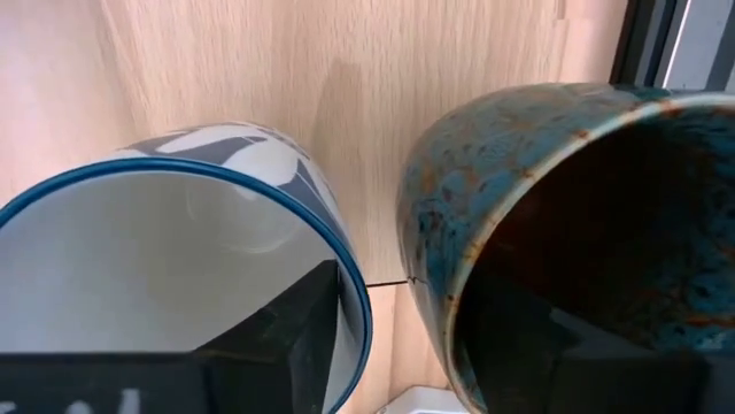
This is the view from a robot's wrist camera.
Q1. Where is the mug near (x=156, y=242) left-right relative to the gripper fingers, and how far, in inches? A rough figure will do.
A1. 3 in to the left, more or less.

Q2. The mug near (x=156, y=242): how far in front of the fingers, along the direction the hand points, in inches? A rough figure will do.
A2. Close to 1 in.

